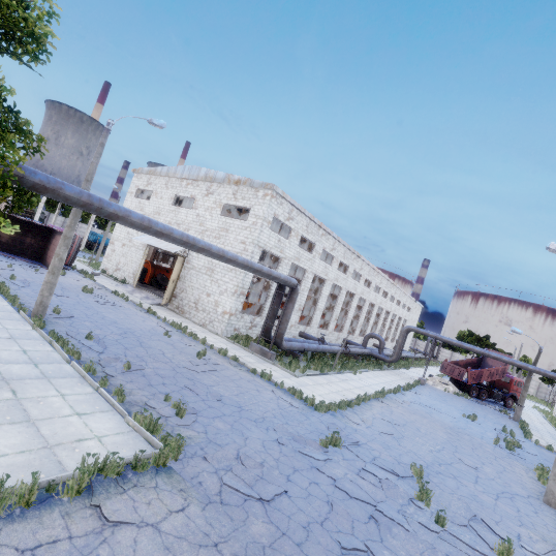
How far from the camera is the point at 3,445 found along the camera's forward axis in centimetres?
606

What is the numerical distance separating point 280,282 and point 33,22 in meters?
15.3

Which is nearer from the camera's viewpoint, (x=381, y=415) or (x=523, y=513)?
(x=523, y=513)

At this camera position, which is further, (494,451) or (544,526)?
(494,451)

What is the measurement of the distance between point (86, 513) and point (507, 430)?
3053 cm

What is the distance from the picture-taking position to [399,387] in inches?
1030

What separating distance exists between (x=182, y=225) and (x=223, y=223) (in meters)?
4.76

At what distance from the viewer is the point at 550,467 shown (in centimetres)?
1983

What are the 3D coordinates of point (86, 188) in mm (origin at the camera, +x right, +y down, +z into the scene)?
(-8180, -3828, 13500)

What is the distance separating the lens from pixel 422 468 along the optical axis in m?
11.7

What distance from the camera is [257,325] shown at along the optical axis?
26.5 m

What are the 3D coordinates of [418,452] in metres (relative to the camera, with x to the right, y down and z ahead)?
(5.73, 7.14, 14.28)

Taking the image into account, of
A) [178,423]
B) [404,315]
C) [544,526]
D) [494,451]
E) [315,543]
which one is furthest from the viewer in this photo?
[404,315]

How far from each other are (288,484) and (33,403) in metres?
6.48

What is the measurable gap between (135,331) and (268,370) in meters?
7.38

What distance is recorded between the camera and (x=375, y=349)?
141 feet

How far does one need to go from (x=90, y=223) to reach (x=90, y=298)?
112 ft

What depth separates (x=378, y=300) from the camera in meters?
50.1

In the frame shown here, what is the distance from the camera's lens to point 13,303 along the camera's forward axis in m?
13.7

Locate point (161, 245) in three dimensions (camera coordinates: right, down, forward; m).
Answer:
(-9.74, -2.76, 26.97)

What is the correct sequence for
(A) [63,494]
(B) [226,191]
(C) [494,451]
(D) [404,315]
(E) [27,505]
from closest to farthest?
(E) [27,505]
(A) [63,494]
(C) [494,451]
(B) [226,191]
(D) [404,315]

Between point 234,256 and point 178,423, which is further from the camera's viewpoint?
point 234,256

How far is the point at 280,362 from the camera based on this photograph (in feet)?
67.3
